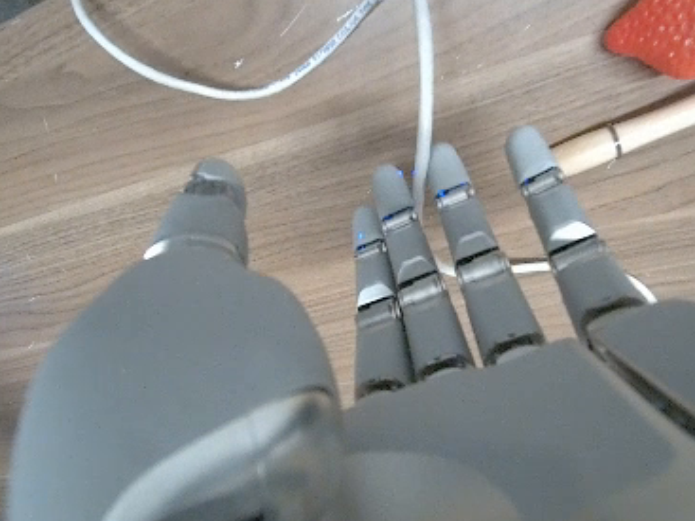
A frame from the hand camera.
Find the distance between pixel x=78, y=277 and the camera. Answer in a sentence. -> The range from the camera to pixel x=78, y=277 is 36.2 centimeters.
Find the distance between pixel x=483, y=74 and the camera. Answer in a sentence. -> The range from the camera to pixel x=483, y=74 is 23.2 centimeters.
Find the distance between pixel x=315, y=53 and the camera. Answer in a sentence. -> The range from the camera to pixel x=315, y=53 is 24.2 centimeters.
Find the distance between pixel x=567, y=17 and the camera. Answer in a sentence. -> The range from the camera to pixel x=567, y=17 is 21.3 centimeters.
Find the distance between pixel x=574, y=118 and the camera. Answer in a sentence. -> The range from the camera to pixel x=574, y=118 is 23.5 centimeters.
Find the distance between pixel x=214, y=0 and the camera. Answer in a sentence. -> The range from the camera to pixel x=214, y=0 is 23.9 centimeters.
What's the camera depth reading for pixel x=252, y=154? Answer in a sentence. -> Pixel x=252, y=154 is at a depth of 28.0 centimeters.
